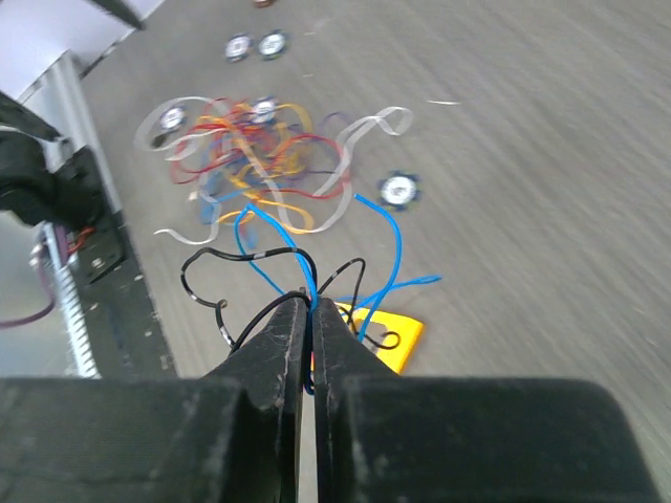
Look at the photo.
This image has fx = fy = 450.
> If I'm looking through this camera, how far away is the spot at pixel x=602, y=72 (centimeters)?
Depth: 37.9 centimeters.
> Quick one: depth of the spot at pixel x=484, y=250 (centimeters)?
38.0 centimeters or so.
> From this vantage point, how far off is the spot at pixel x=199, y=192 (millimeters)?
521 millimeters, roughly.
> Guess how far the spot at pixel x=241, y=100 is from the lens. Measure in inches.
20.9 inches or so.
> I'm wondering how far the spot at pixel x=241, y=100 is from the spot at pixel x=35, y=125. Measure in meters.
That's roughly 0.282 meters.
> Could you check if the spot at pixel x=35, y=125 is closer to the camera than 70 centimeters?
Yes.
